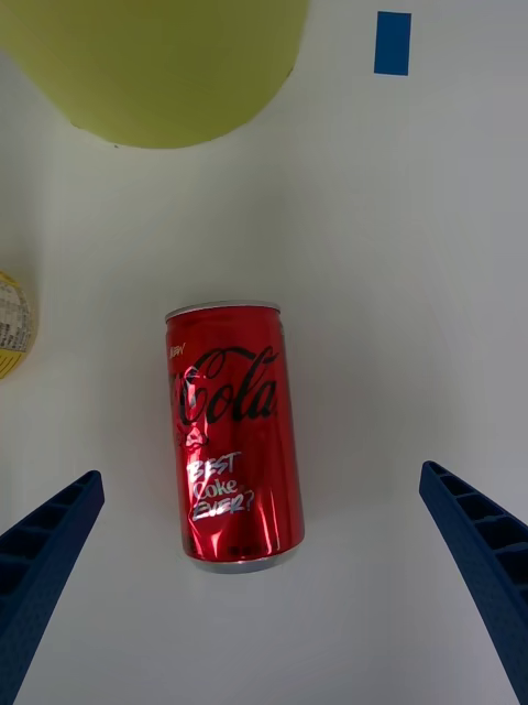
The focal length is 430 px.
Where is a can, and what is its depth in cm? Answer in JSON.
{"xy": [233, 435], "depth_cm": 16.4}
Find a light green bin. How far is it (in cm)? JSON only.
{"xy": [153, 66], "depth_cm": 16.9}
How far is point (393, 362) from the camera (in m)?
0.22
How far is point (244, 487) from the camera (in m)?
0.16
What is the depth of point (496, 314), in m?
0.22
